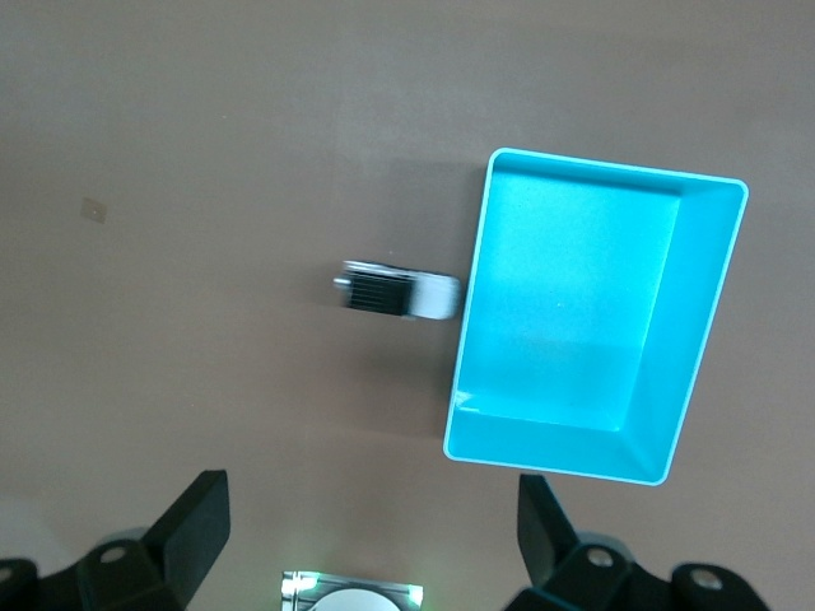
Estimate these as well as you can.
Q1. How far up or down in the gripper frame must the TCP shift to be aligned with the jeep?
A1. Nudge it 0.032 m up.

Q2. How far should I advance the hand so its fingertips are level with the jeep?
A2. 0.377 m in the pointing direction.

